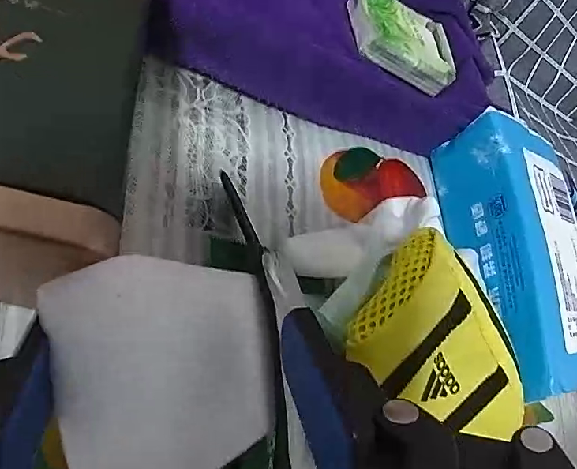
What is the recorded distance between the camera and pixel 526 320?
22.1 centimetres

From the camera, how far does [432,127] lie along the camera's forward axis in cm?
27.3

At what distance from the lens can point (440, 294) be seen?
16.7 centimetres

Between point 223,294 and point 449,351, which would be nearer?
point 223,294

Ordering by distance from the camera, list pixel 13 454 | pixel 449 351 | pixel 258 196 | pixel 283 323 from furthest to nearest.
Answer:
pixel 258 196 → pixel 449 351 → pixel 283 323 → pixel 13 454

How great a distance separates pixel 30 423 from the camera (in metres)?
0.08

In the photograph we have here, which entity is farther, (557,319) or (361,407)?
(557,319)

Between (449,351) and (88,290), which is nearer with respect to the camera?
(88,290)

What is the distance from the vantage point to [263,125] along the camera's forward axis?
0.735 feet

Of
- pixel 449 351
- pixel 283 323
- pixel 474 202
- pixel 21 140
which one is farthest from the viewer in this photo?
pixel 474 202

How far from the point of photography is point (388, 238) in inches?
7.74

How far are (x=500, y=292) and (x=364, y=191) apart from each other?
0.299ft

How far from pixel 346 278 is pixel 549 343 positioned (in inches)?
4.55

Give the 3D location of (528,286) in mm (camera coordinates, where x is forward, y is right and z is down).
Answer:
(223, 123, 27)

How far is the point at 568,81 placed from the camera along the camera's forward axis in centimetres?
46.9

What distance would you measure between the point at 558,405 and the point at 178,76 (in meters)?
0.34

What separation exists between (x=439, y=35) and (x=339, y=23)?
3.20 inches

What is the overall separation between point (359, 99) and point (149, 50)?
10.6 centimetres

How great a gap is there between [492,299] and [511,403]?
0.205 feet

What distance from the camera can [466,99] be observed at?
30.9cm

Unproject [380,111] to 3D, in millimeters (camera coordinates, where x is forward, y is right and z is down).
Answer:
(249, 51, -63)

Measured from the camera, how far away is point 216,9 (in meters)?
0.19

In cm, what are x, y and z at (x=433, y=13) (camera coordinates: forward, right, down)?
(35.0, 12.5, -17.0)
